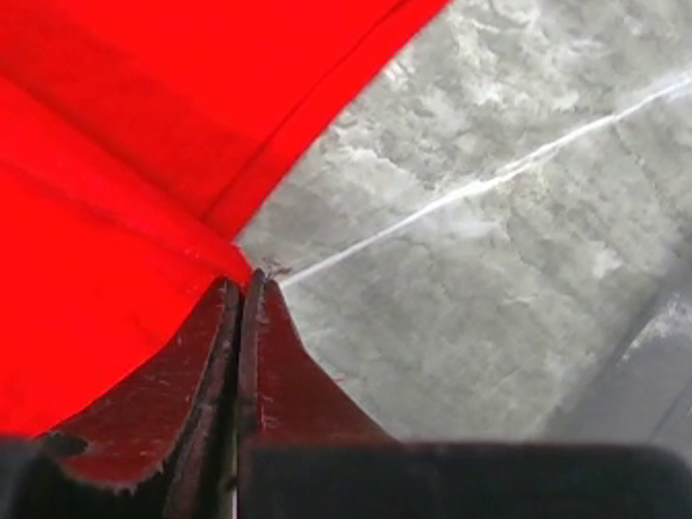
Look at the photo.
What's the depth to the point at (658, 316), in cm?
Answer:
Somewhere near 23.3 centimeters.
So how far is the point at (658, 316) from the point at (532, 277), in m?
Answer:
Straight line: 0.040 meters.
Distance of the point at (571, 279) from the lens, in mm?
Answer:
Depth: 224 millimeters.
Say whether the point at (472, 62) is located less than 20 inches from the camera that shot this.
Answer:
Yes
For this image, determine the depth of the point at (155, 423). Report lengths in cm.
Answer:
The camera is 8.2 centimeters from the point at (155, 423).
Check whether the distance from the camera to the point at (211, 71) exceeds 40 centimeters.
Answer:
No
